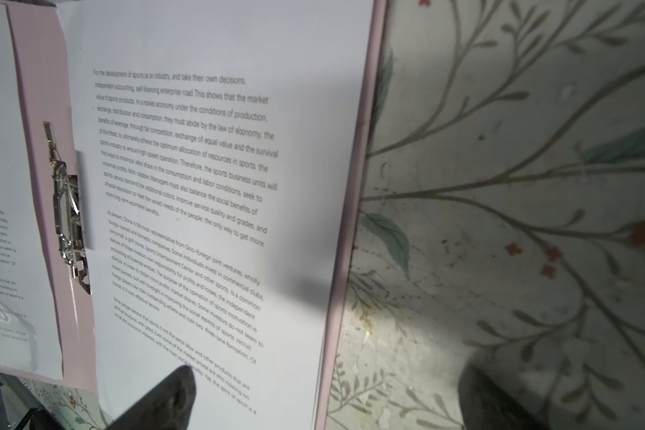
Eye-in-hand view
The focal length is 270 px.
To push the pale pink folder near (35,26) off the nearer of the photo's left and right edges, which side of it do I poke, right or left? Right
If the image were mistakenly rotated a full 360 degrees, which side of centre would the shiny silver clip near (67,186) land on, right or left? Left
